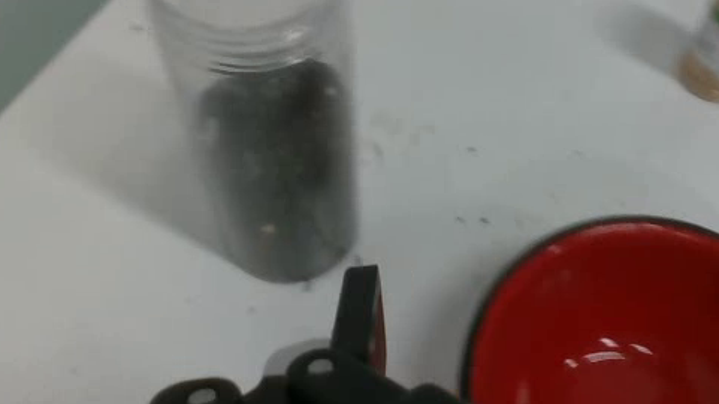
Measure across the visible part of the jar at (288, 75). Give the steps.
True size: about 5.9 cm
Opposite edges: (180, 102), (350, 61)
Apparent size = sqrt((350 - 180)^2 + (102 - 61)^2) = 175 px
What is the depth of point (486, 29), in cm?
50.0
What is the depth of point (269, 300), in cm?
41.3
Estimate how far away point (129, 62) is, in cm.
47.2
